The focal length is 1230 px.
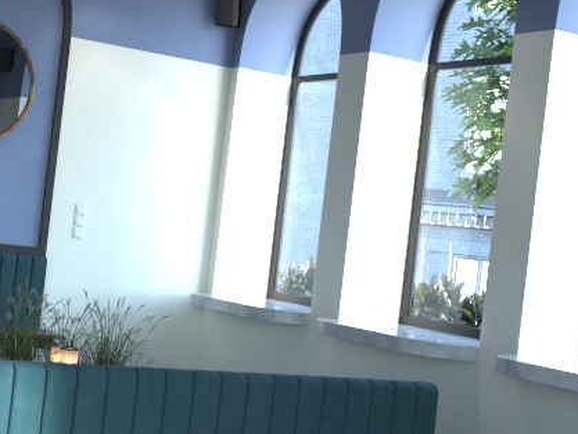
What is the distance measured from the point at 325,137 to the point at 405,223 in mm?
1254

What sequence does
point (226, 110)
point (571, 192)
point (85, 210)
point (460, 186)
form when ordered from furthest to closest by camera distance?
point (226, 110)
point (85, 210)
point (460, 186)
point (571, 192)

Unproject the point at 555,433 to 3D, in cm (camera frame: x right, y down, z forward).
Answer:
(130, 106, 608)

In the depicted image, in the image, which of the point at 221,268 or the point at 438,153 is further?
the point at 221,268

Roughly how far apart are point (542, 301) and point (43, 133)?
3.72 metres

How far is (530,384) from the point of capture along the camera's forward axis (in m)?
6.25

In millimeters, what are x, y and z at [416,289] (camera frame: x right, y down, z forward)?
(809, 459, 7867)

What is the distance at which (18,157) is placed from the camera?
8.30 metres

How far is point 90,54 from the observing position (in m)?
8.55

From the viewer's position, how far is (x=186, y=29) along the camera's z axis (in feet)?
29.4

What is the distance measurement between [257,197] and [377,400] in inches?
183

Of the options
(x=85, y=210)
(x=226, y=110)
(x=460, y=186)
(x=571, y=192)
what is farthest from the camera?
(x=226, y=110)

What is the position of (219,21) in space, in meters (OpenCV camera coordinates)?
(-0.51, -1.43, 8.98)

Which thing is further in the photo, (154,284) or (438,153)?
(154,284)

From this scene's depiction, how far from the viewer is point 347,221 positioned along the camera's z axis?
7.72 metres

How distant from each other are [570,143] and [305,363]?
239 cm

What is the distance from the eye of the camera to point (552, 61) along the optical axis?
639cm

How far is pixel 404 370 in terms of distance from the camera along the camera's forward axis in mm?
7095

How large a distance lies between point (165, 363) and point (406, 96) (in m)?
2.71

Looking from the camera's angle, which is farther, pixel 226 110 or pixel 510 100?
pixel 226 110

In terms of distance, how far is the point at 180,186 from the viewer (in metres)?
8.98

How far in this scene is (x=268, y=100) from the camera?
9.23 meters

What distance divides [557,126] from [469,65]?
1.33m
